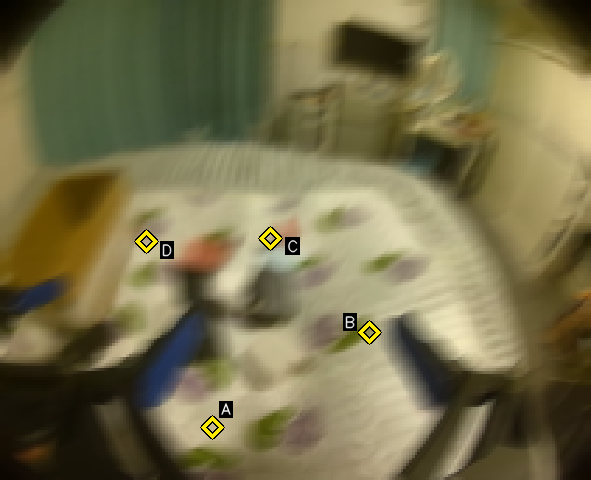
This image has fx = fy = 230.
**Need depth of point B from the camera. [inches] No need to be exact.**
8

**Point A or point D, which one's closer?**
point A

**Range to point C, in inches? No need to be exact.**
13

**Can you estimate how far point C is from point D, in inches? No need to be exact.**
8

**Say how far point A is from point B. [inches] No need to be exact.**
7

